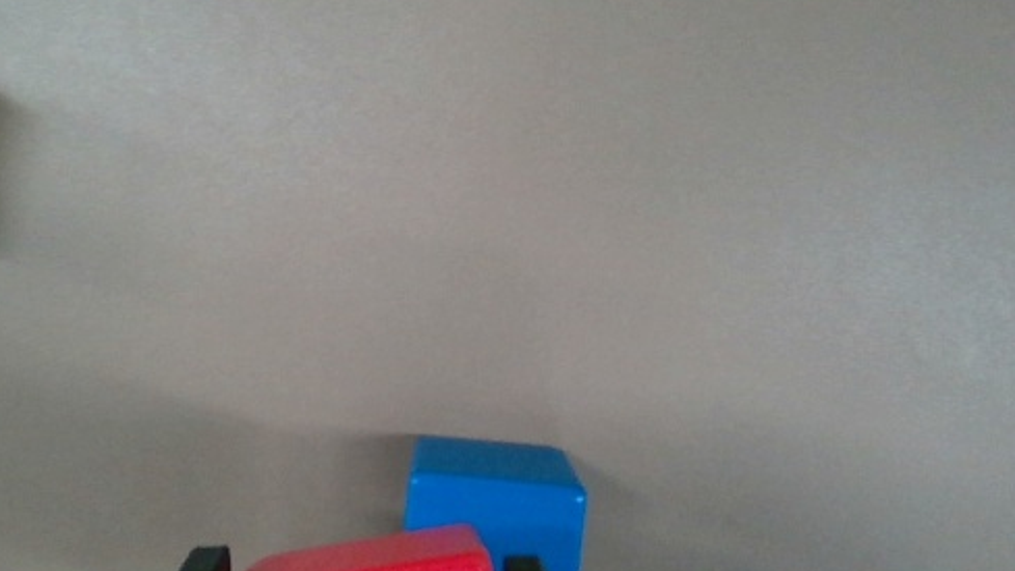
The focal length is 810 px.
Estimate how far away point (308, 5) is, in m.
0.258
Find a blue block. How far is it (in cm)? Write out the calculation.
Pixel: (519, 493)
Edge pixels: (405, 517), (582, 539)
Size in the image = sqrt((582 - 405)^2 + (539 - 517)^2) = 178 px
Real size: about 4.9 cm
Distance = focal length * real size / size in the image = 810 * 4.9 / 178 = 22.3 cm
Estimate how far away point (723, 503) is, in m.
0.265
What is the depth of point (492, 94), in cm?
25.9
